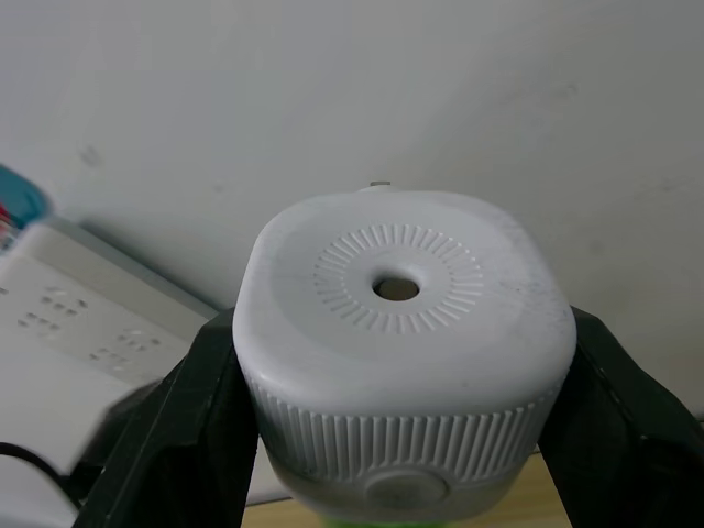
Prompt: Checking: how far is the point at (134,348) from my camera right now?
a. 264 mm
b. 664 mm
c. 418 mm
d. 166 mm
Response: a. 264 mm

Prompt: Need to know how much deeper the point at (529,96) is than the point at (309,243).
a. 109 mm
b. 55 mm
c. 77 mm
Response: c. 77 mm

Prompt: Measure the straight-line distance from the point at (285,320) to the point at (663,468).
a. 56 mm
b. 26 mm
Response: a. 56 mm

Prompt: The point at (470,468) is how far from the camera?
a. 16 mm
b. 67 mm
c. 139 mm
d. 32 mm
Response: b. 67 mm

